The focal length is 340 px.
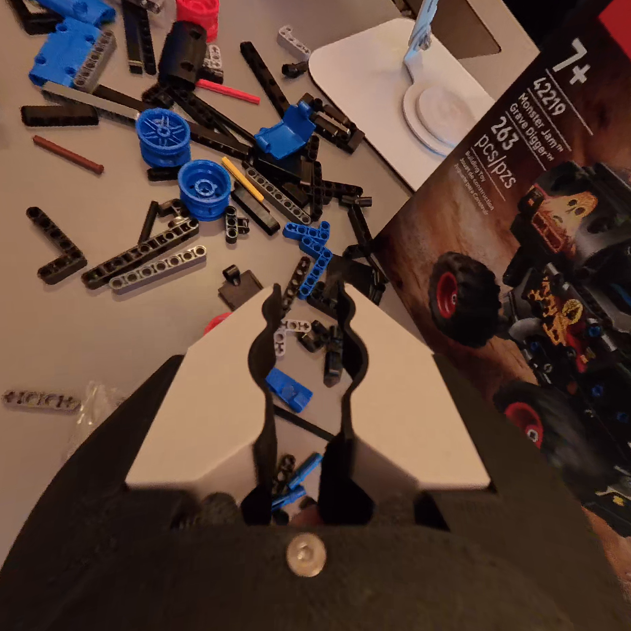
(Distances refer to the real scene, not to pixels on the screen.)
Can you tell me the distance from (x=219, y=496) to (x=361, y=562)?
0.03 metres

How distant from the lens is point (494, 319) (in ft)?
0.60

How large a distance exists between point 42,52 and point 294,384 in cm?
25.7

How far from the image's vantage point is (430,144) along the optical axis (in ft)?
0.96

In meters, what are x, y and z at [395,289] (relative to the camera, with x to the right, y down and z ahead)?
(0.057, -0.018, 0.243)

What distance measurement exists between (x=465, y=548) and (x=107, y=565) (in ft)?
0.17

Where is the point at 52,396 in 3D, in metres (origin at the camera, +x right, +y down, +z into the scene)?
(-0.127, 0.039, 0.161)

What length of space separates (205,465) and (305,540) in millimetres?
24

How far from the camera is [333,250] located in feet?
0.79

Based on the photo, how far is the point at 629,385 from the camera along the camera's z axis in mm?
141

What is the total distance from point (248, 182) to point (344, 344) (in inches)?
6.54

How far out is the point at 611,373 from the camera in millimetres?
145

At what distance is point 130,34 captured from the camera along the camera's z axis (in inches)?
9.25

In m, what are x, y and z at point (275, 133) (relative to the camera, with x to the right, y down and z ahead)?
(-0.028, -0.129, 0.243)

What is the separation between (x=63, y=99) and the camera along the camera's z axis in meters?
0.21

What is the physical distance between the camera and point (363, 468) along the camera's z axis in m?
0.07

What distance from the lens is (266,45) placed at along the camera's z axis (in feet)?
0.93
